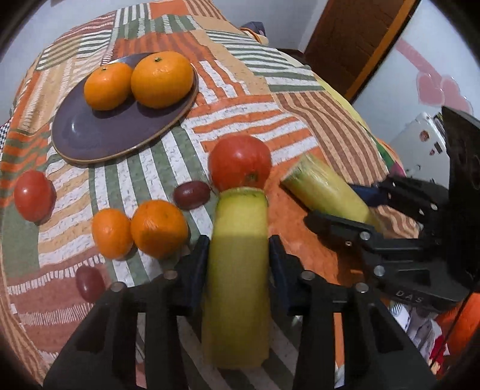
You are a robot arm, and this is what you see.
The purple plate has a depth from the camera of 5.4 inches.
The large red tomato has a width of 1.7 inches.
Measured point to point, the large red tomato at (x=240, y=162) and the purple plate at (x=90, y=138) are 6.4 inches apart.
